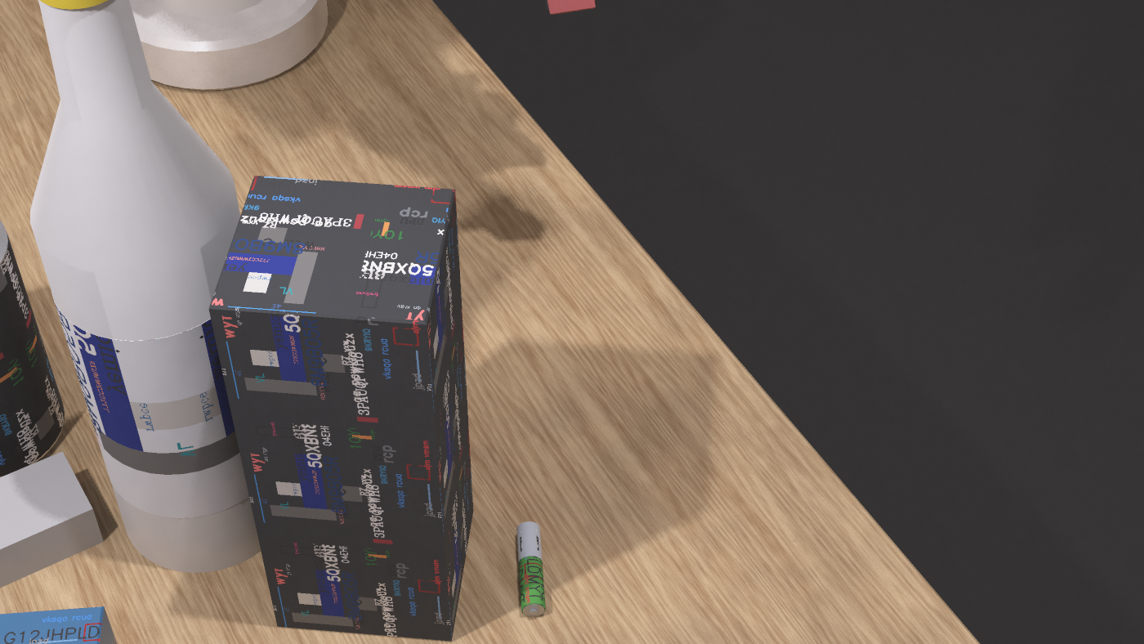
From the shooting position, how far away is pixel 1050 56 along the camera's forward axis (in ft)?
7.369

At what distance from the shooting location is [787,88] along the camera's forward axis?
2192 mm

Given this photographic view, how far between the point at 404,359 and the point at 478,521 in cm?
19.0

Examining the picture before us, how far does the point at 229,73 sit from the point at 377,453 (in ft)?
1.336

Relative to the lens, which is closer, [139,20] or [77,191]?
[77,191]

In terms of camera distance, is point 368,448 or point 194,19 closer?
point 368,448

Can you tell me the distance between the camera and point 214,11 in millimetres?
951

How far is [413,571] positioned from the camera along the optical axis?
0.668m

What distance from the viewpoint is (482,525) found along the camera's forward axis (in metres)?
0.746

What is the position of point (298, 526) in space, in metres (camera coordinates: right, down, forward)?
(-0.108, 0.081, 0.653)

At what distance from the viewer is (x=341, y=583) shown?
67.9cm

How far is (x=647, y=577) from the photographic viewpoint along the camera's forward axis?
72.7 centimetres

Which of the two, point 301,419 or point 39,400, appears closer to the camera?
point 301,419

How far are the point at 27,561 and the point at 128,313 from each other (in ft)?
0.563

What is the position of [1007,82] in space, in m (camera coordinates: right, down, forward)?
(0.583, -0.320, 2.205)

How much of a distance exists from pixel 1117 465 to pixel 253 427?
1.344 meters

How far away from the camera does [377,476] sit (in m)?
0.625
